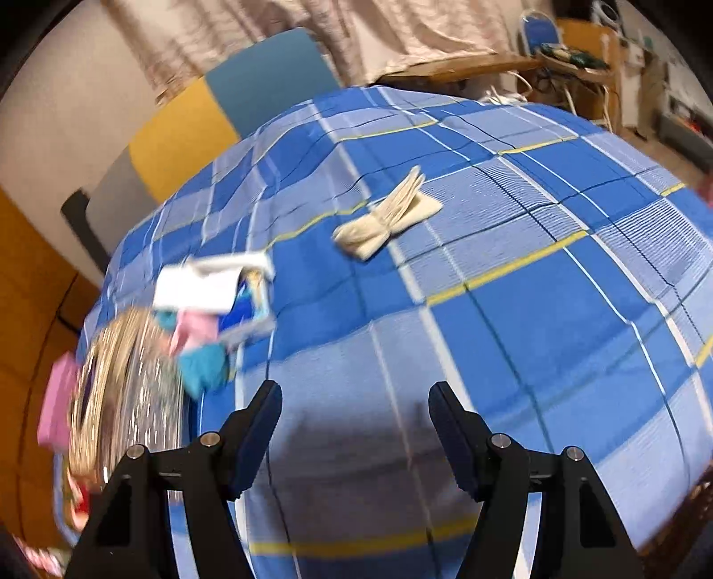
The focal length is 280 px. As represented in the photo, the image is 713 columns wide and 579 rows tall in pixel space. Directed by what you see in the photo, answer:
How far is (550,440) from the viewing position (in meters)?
0.11

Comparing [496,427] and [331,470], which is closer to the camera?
[496,427]

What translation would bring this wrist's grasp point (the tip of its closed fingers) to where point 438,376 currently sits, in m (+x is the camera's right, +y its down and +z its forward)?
(0.051, 0.004, 0.033)

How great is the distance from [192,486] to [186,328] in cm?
20.6

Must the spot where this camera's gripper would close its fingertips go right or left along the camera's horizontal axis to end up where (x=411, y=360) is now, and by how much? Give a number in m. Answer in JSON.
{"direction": "right", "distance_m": 0.036}

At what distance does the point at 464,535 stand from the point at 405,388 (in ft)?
0.33

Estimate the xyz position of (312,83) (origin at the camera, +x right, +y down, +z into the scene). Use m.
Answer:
(-0.136, -0.732, 0.644)

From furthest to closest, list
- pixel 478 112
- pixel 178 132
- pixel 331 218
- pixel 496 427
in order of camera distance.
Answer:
pixel 178 132 > pixel 478 112 > pixel 331 218 > pixel 496 427

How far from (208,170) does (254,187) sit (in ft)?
1.20

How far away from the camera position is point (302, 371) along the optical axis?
20.3 centimetres

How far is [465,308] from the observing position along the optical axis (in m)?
0.18

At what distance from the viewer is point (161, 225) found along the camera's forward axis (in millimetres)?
561

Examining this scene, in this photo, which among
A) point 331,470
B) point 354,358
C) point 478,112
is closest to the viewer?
point 331,470

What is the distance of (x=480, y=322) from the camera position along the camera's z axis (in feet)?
0.56

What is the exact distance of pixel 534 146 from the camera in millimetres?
250

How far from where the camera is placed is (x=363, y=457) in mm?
150

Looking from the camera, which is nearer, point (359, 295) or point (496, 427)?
point (496, 427)

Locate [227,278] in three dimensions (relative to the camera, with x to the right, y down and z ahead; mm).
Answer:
(-121, -32, 241)

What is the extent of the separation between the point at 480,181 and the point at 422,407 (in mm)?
236

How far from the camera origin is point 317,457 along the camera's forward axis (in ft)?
0.52

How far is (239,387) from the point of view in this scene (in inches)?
8.54

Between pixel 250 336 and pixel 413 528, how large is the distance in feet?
0.66

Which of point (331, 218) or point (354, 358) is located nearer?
point (354, 358)

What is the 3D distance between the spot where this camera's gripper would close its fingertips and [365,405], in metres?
0.05

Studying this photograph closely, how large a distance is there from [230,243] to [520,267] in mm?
371

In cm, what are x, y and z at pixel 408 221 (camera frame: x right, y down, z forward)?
(4.9, -8.2, 23.9)

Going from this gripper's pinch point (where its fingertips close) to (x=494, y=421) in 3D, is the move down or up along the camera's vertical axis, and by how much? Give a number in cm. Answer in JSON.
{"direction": "down", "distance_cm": 2.5}
